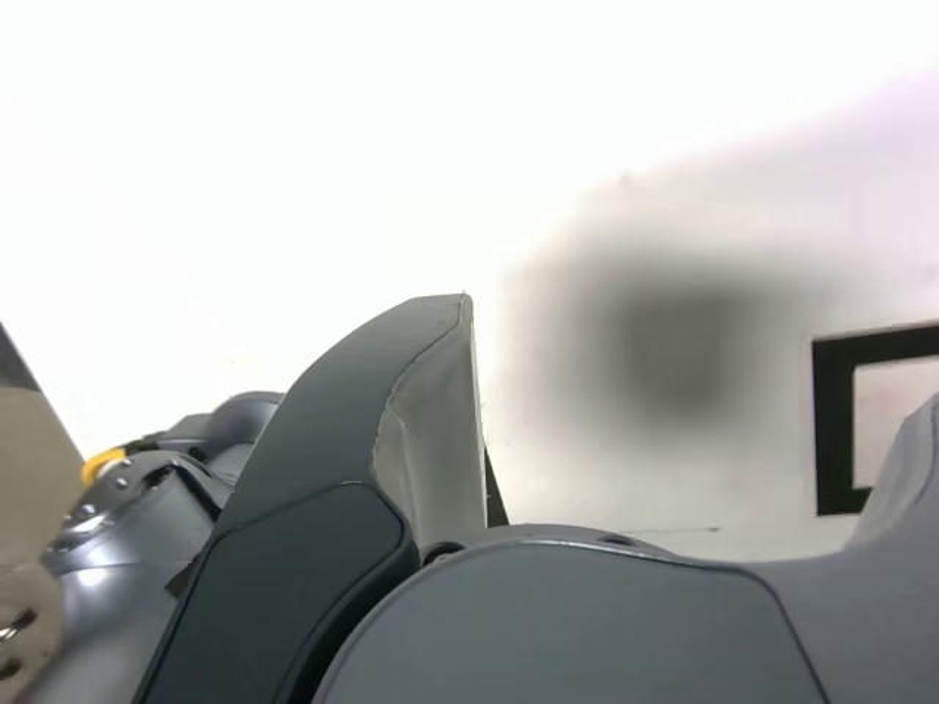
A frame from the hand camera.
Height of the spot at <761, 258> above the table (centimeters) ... 0
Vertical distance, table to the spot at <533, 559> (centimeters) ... 22
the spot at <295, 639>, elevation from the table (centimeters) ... 23
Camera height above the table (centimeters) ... 27
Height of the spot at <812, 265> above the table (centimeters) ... 0
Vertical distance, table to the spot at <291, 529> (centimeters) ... 22
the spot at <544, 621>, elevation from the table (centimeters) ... 23
